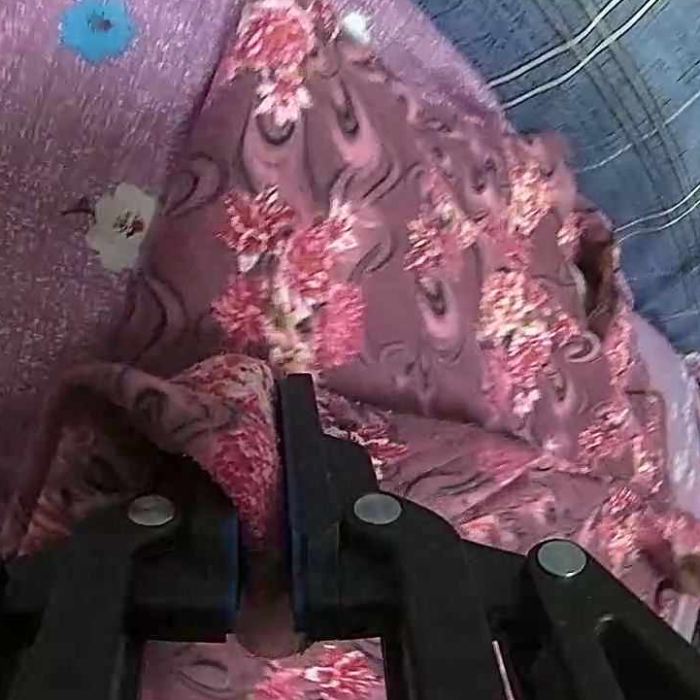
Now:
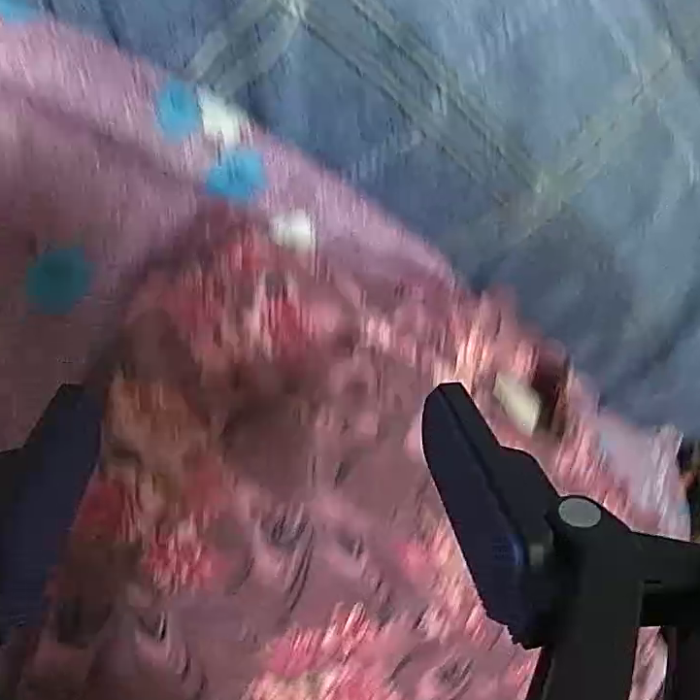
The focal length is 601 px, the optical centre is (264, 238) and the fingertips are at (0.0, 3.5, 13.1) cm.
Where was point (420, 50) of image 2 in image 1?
out of view
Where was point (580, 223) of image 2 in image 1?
[632, 65]
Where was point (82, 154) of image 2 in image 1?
out of view
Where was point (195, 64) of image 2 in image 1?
out of view
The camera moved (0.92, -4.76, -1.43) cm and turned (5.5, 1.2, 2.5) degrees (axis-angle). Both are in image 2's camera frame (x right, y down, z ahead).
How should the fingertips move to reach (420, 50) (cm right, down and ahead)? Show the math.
In image 1: out of view, so can't triangulate
Depth by eye ~ 16.6 cm
Right of the camera ~ 4.6 cm
Down from the camera ~ -5.5 cm
From the fingertips = (right, down, depth) - fingertips = (4.6, -5.5, 16.6) - (0.0, 3.5, 13.1) = (4.6, -9.0, 3.5) cm
Would closing now pinch that exact spot? no
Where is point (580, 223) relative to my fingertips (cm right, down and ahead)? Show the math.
In image 1: (632, 65)
Lens distortion: too large to triangulate
Depth by eye ~ 22.1 cm
Right of the camera ~ 12.9 cm
Down from the camera ~ -0.6 cm
From the fingertips = (right, down, depth) - fingertips = (12.9, -0.6, 22.1) - (0.0, 3.5, 13.1) = (12.9, -4.1, 9.0) cm
Would closing now pinch that exact spot? no
